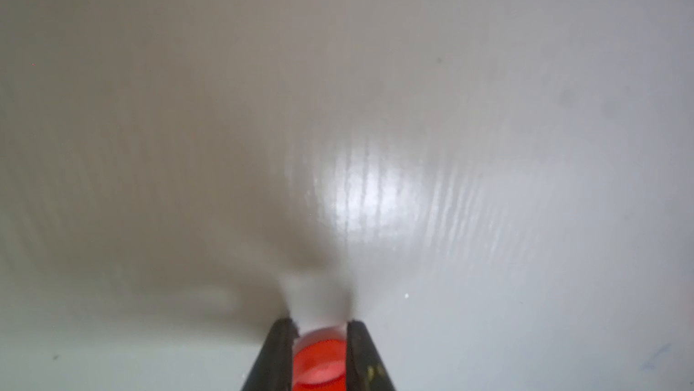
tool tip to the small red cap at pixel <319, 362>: 0.008m
